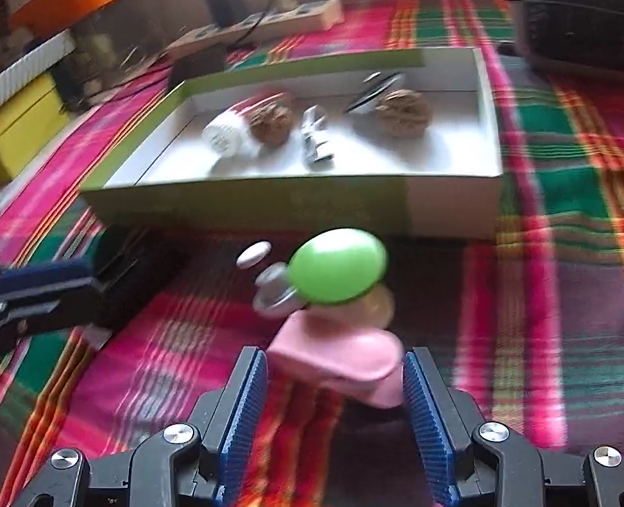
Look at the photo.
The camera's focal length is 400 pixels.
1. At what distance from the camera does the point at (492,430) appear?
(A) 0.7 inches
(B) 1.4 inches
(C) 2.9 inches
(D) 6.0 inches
C
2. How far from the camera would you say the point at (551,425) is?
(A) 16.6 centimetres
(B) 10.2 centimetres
B
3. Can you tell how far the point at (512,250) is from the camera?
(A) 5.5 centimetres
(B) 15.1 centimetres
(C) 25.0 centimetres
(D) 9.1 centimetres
B
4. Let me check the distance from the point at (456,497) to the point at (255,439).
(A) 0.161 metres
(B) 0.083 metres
B
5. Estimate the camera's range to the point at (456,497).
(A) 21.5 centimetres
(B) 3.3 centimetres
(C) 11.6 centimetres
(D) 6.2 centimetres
D
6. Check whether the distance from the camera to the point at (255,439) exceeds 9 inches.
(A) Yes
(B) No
B
